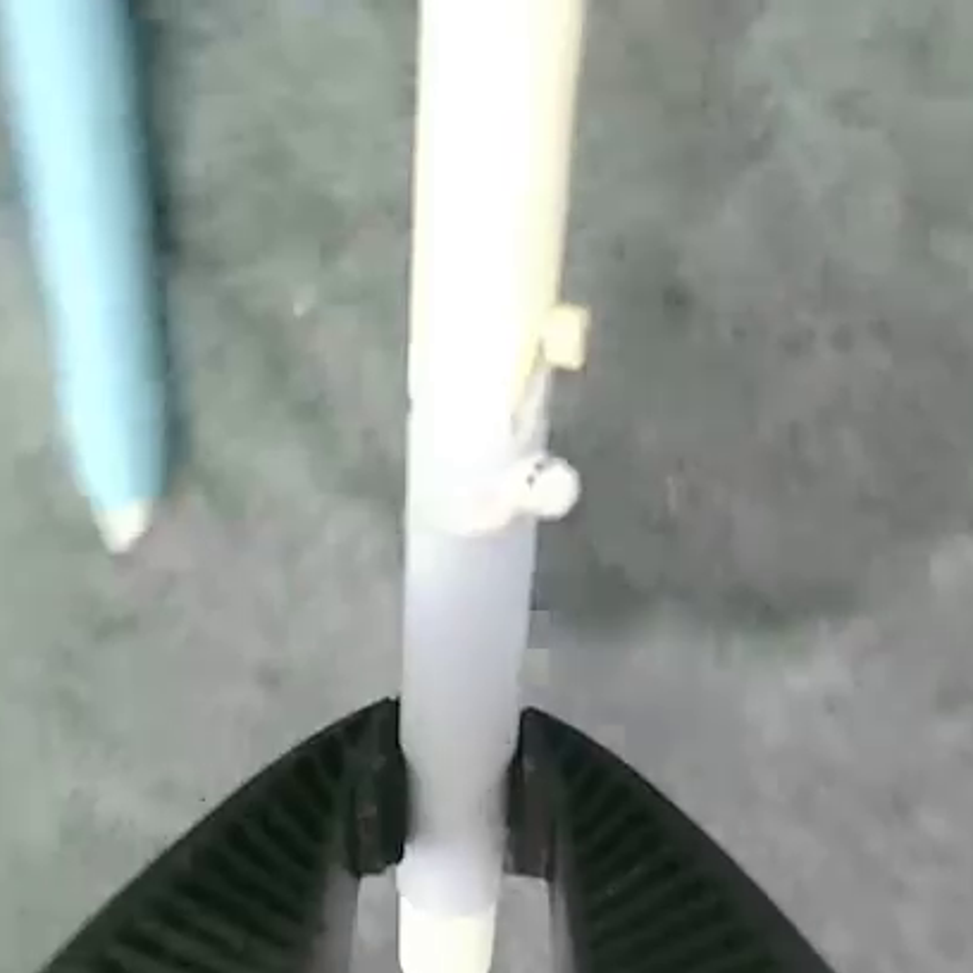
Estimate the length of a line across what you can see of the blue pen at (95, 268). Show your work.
Real size: about 1.4 cm
Edges: (40, 278), (152, 259)
Apparent size = sqrt((152 - 40)^2 + (278 - 259)^2) = 114 px
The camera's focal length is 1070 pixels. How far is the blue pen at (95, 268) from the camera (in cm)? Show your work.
Depth = focal length * real size / apparent size = 1070 * 1.4 / 114 = 13.1 cm
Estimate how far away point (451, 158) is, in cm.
8.9
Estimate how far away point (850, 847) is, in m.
0.183
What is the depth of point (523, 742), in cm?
12.7
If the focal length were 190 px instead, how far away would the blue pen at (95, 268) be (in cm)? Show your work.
Depth = focal length * real size / apparent size = 190 * 1.4 / 114 = 2.3 cm
